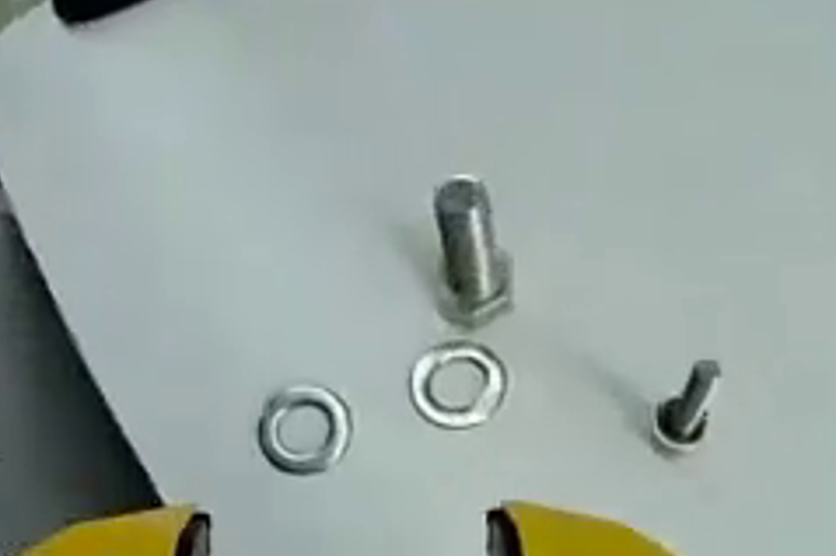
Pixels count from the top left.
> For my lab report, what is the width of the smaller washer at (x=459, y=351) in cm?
Around 4cm.
